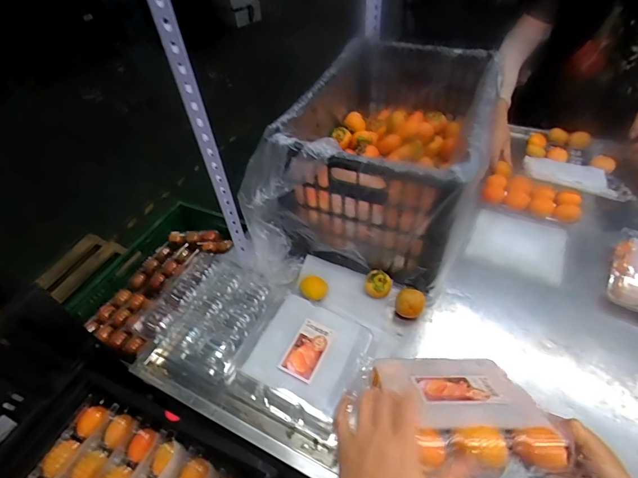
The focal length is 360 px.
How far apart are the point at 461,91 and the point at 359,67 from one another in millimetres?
256

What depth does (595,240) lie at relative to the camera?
0.78 metres

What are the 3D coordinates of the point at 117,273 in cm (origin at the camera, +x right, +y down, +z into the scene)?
(-68.0, 11.7, 122.5)

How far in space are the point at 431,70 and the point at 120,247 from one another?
1.75 metres

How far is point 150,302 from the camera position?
115.4cm

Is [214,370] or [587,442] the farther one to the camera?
[214,370]

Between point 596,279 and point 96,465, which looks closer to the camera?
point 96,465

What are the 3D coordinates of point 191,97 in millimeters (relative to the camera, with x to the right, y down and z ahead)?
(-175, -194, 495)

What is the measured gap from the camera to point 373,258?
2.313 feet

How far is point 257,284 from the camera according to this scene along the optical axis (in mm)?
705

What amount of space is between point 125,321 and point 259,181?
738 millimetres

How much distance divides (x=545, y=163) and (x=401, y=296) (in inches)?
22.15

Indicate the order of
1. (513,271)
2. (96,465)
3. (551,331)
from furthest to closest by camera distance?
(513,271) > (551,331) > (96,465)

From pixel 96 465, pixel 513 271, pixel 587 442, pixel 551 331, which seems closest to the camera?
pixel 587 442

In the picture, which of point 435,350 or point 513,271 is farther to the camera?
point 513,271

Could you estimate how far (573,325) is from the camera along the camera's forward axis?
674 millimetres

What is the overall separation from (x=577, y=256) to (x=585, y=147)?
0.42m

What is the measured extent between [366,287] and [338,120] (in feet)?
1.39

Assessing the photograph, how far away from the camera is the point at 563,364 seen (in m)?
0.65

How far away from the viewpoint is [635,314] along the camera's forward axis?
0.66 m

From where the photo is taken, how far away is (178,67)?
46.9cm

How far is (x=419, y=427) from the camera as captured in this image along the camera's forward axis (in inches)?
14.67

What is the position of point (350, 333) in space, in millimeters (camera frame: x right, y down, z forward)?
(54, 163, 629)
